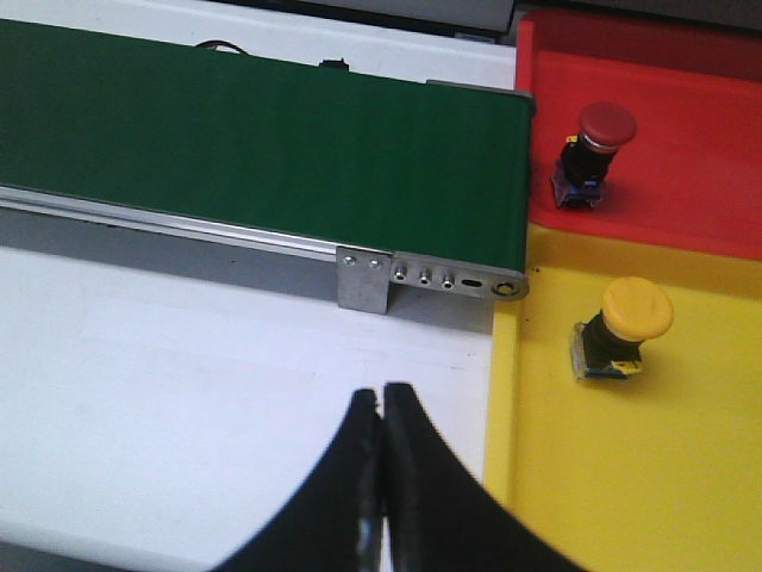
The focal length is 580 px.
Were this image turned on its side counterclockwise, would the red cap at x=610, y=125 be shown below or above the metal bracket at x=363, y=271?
Above
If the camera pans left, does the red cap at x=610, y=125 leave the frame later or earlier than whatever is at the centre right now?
Earlier
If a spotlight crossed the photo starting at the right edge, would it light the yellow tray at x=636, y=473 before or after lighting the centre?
Before
